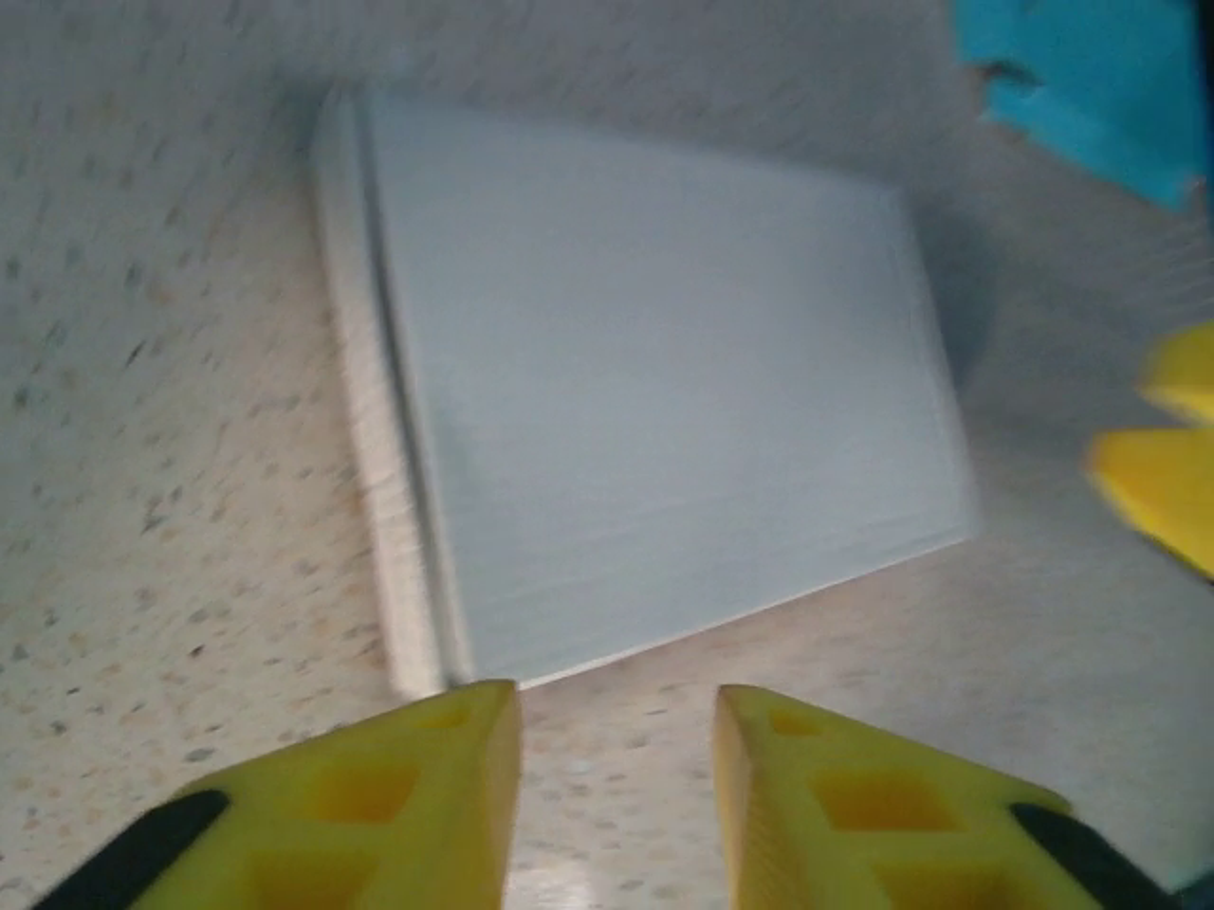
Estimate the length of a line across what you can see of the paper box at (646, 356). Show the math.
Physical span ≈ 12.8 cm
Endpoints: (611, 136), (691, 633)
Span in pixels = √((691 - 611)² + (633 - 136)²) = 503 px
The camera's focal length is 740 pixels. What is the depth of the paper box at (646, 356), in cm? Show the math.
Distance = focal length · physical span / span in pixels = 740 · 12.8 / 503 = 18.8 cm
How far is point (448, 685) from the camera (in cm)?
14.4
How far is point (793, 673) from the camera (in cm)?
23.9
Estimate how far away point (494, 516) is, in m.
0.153
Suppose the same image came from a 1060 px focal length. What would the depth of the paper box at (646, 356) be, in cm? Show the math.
Distance = focal length · physical span / span in pixels = 1060 · 12.8 / 503 = 27.0 cm
